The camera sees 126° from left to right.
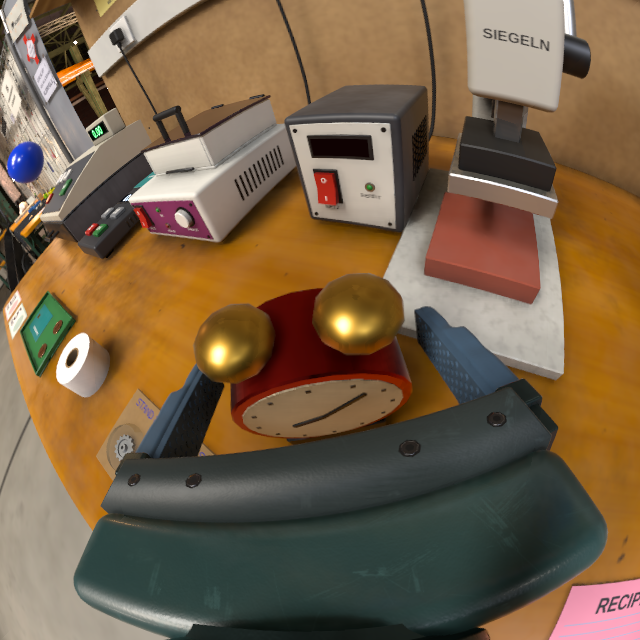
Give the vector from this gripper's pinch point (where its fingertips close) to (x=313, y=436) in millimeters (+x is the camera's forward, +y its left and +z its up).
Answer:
(6, 0, -51)

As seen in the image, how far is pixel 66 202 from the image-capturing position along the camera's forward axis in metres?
0.392

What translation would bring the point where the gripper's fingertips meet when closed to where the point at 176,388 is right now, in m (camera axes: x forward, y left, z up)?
(0.061, 0.114, -0.040)

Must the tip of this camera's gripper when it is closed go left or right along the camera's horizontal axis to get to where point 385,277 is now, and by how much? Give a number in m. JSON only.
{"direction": "right", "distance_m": 0.054}

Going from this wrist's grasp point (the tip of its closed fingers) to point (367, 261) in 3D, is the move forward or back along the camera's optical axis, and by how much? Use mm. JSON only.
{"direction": "forward", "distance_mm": 99}

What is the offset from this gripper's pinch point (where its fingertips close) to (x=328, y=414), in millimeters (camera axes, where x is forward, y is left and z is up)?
(-28, -7, -26)

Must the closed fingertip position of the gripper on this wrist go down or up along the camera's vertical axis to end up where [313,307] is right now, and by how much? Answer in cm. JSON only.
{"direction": "up", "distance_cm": 2.1}

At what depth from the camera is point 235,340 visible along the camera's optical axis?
0.312ft

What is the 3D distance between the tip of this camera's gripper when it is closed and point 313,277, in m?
0.113

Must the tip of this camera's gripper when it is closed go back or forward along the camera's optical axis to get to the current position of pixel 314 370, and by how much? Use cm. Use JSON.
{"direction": "back", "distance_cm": 5.6}

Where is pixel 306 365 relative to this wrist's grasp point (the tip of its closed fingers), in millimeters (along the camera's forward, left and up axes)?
(-55, 1, 1)

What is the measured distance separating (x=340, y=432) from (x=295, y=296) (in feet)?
0.293

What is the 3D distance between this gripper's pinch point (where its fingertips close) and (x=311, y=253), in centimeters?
14.3

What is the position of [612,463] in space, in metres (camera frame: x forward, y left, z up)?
(0.107, -0.200, -0.098)

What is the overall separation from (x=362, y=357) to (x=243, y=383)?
4.6cm

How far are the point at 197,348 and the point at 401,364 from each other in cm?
8.0

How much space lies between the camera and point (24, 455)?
102.4 centimetres

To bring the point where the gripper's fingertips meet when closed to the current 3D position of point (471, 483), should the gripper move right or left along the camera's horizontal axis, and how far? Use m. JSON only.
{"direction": "right", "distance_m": 0.031}

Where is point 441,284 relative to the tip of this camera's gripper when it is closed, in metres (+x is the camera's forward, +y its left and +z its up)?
(0.054, -0.095, 0.043)

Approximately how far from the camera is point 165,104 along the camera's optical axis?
539 millimetres
